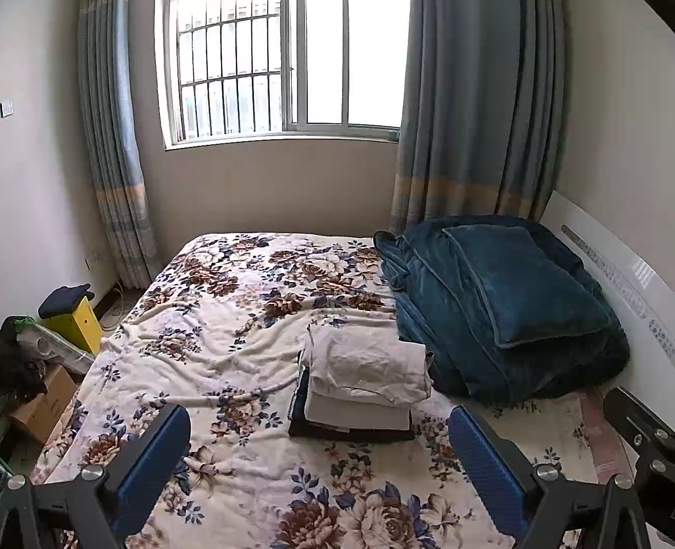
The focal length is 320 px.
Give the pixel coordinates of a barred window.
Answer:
(284, 52)

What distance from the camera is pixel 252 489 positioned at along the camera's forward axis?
61.1 centimetres

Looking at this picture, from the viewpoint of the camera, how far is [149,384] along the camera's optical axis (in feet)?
2.746

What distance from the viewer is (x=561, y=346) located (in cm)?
80.1

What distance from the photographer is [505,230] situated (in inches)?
49.32

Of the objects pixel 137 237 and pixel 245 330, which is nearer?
pixel 245 330

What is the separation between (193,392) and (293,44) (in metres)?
1.891

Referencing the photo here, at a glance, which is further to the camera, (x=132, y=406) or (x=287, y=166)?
(x=287, y=166)

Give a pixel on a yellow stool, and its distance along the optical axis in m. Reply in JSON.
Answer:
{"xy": [79, 319], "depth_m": 1.294}

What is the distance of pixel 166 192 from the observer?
1.931 metres

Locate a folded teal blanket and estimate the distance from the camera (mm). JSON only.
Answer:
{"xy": [459, 334], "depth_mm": 942}

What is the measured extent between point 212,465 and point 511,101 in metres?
1.995

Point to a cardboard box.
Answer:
(48, 406)

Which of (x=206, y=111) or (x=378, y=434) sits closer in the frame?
(x=378, y=434)

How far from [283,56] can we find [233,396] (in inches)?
72.35

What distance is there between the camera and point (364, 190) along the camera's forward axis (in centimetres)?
183.1

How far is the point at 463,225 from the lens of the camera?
139.9 centimetres

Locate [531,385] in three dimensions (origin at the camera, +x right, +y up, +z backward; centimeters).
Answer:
(59.5, -31.4, -77.8)

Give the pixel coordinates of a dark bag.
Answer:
(13, 360)

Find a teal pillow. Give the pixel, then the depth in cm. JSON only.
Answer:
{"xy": [520, 283], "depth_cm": 90.8}

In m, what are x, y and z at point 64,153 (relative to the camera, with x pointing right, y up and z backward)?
(-1.718, 0.864, -1.348)

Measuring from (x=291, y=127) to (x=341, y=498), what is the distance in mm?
1927

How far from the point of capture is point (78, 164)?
1.503 metres
